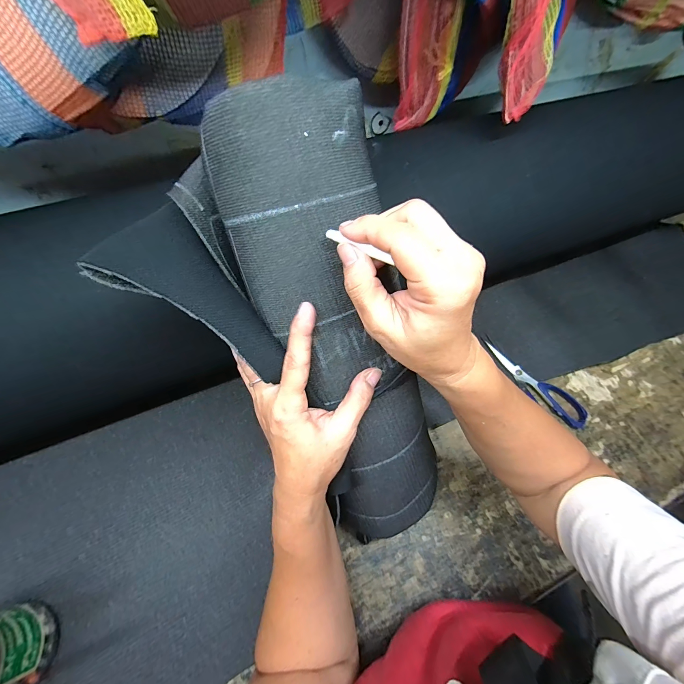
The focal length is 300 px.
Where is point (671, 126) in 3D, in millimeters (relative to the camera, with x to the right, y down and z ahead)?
(593, -388, 538)

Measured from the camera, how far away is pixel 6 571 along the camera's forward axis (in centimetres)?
33.3

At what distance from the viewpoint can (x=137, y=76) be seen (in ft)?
0.797

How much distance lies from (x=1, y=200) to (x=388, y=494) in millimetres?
559

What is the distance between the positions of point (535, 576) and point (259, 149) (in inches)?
20.43

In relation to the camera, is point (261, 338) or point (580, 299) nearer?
point (261, 338)

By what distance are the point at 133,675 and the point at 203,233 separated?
43.8cm

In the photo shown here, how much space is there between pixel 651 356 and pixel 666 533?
45.2 cm

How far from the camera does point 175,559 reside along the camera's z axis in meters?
0.350

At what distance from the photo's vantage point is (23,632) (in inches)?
11.05

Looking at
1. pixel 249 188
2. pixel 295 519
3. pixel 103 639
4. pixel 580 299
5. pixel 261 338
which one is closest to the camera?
pixel 249 188

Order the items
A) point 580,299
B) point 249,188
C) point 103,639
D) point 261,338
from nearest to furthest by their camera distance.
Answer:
point 249,188
point 261,338
point 103,639
point 580,299

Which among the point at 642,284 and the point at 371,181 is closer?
the point at 371,181

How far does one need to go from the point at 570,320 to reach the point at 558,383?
0.394 feet

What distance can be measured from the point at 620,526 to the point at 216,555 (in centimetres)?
39.0

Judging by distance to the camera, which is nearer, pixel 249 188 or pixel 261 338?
pixel 249 188

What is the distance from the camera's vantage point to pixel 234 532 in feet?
1.188

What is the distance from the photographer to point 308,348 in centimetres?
19.9

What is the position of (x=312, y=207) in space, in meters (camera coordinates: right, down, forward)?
(-0.017, -0.079, 0.176)

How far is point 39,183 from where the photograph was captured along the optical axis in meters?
0.358

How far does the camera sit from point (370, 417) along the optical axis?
0.249 m

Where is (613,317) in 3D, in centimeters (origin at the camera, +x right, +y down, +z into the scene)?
(48.0, -4.4, 53.0)

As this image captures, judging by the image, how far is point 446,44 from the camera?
31.6 cm
